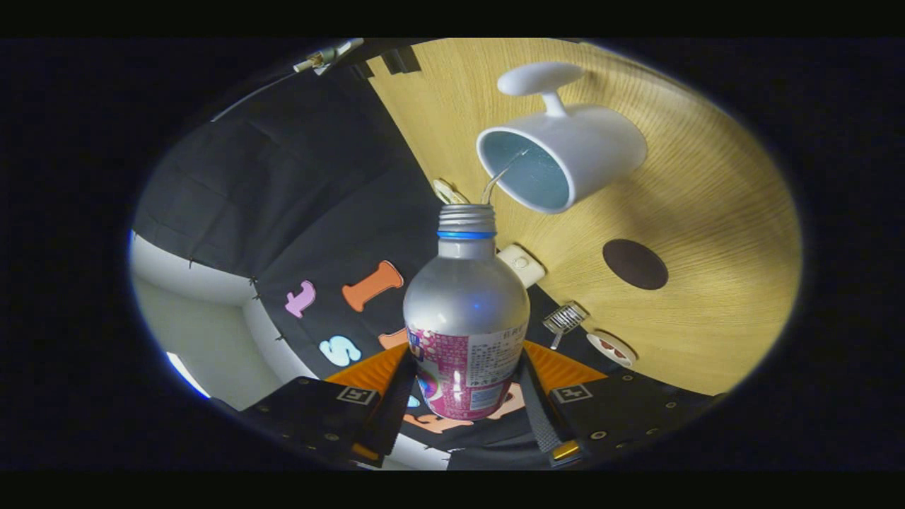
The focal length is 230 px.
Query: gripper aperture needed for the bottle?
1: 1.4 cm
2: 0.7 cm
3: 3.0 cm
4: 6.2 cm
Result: 4: 6.2 cm
